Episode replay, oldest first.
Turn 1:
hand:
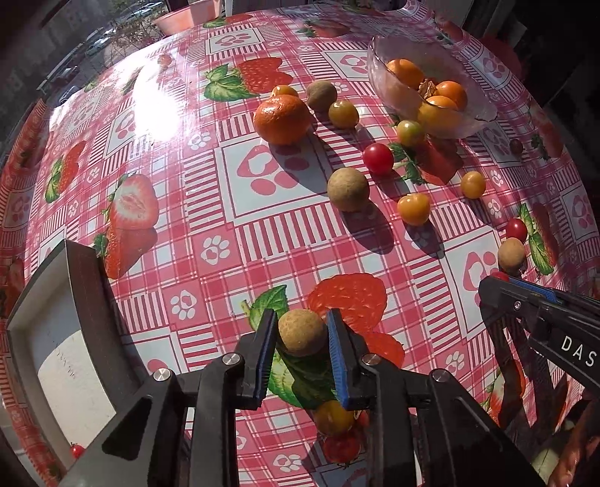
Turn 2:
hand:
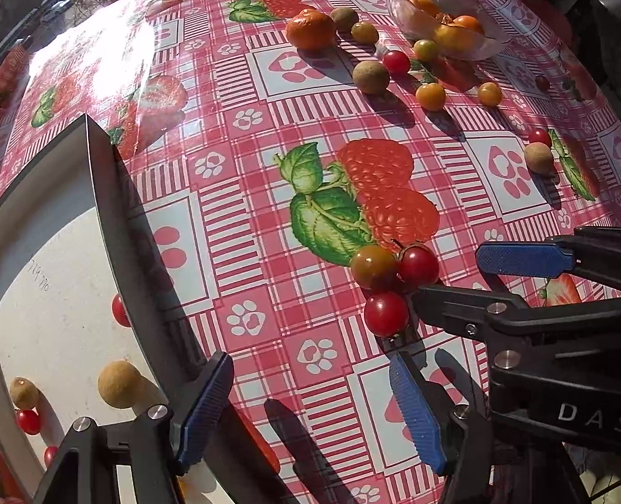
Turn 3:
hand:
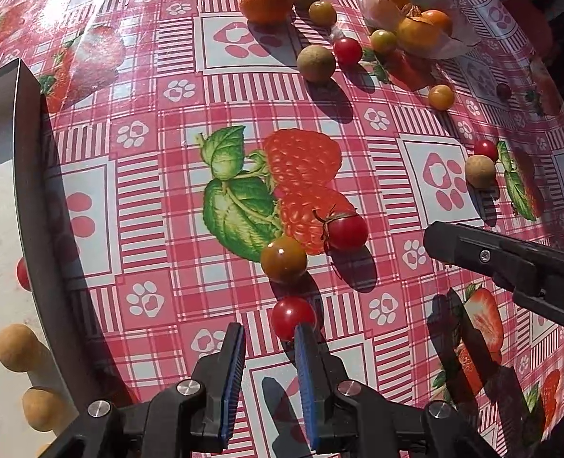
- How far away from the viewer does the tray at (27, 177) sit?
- 111 mm
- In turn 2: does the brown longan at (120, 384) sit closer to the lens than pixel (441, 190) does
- yes
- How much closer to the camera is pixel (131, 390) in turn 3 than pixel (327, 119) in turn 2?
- 46 mm
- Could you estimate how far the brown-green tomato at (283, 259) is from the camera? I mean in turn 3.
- 137 mm
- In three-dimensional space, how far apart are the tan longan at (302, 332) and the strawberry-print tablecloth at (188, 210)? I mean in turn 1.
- 109 mm
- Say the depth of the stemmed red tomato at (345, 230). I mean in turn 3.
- 146 mm
